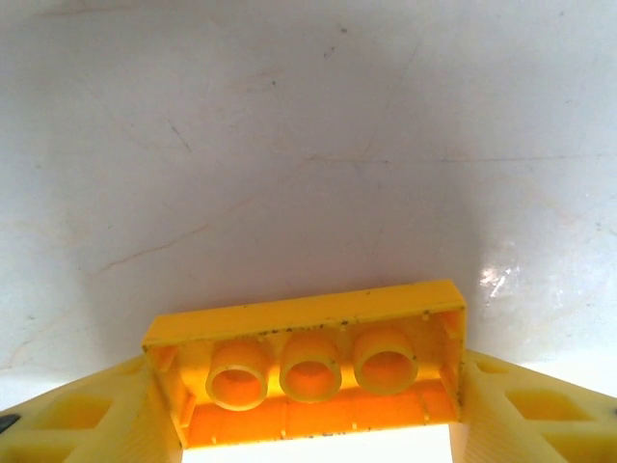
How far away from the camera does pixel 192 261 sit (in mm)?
82

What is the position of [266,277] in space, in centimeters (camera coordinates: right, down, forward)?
(-0.9, 1.0, 8.4)

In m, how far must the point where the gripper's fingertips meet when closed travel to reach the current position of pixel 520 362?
0.052

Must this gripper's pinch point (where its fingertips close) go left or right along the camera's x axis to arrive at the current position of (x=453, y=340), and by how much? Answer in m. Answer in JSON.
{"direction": "right", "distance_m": 0.028}

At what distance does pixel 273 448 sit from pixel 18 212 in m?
0.086

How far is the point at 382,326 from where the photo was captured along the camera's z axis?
78 millimetres

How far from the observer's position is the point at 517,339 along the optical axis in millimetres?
92

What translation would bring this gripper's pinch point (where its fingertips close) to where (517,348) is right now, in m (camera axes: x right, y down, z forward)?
(0.050, -0.006, 0.000)

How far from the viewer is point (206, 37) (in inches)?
2.53

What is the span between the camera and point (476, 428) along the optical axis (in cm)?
6.6

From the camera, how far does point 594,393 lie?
0.223ft

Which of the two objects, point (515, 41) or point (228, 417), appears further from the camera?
point (228, 417)

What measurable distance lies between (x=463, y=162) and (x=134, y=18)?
0.065 meters

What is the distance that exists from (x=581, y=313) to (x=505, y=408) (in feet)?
0.139

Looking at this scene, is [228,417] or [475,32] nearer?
[475,32]

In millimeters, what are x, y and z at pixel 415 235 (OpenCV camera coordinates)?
(22, 1, 80)

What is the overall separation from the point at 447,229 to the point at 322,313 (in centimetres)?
3.2

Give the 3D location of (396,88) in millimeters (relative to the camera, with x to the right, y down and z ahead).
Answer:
(16, -26, 68)

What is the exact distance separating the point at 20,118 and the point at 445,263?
3.50 inches

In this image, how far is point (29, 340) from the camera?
8.9cm

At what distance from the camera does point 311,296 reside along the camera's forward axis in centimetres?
8.6

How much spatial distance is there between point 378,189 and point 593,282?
2.21 inches

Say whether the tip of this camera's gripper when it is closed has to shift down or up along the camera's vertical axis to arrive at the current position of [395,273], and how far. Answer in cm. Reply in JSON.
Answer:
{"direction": "up", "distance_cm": 2.5}

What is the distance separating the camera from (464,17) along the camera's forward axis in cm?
6.4
